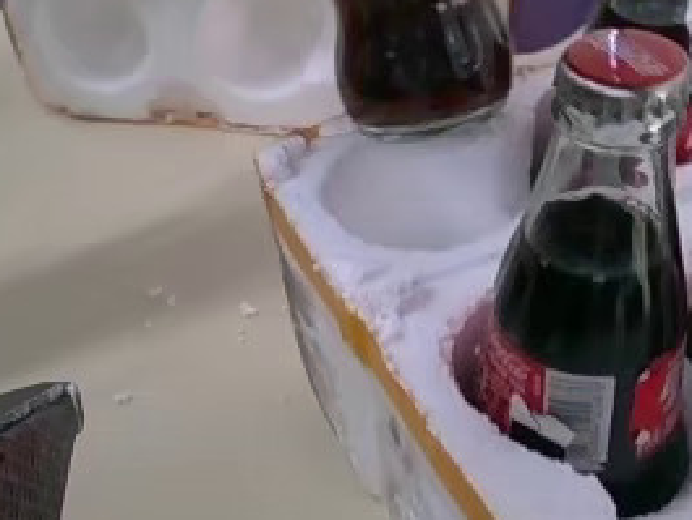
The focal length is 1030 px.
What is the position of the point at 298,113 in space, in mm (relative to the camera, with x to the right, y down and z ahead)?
(-25, -74, 539)

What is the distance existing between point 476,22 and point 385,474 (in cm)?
14.0

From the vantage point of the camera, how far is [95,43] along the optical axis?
51.2 centimetres

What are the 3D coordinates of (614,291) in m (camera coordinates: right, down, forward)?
(0.062, 0.008, 0.242)

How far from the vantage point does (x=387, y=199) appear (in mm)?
344

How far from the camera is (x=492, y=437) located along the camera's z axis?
260mm

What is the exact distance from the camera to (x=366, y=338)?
0.295 metres

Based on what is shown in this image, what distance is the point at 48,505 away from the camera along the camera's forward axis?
0.088m

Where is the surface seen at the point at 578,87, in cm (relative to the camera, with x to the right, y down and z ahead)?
(4.9, -3.6, 22.5)

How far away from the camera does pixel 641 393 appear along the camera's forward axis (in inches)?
10.06

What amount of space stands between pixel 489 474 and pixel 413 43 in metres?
0.131

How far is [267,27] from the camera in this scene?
1.676ft

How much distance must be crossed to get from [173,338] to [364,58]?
0.551 feet

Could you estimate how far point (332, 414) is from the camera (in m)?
0.364

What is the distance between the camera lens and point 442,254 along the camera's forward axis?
314mm

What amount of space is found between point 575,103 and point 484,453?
8.7cm
